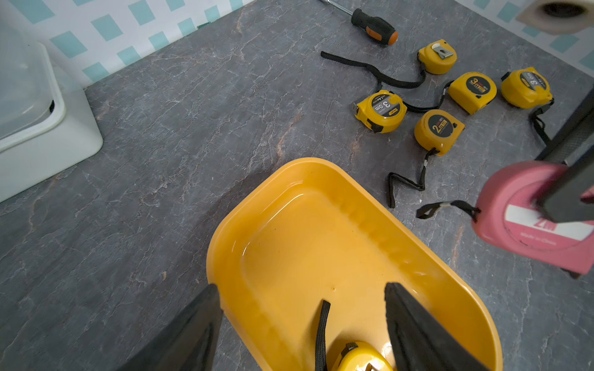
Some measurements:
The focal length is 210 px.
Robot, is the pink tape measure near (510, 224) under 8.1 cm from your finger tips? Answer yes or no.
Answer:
No
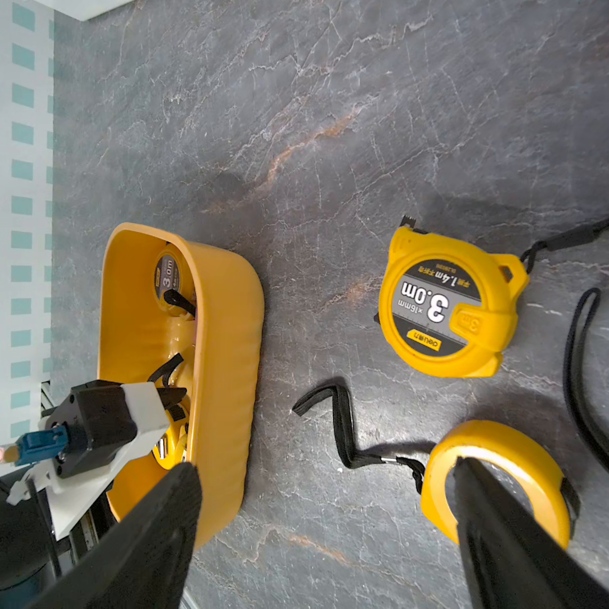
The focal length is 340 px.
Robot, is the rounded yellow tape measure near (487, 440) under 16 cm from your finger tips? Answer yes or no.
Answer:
Yes
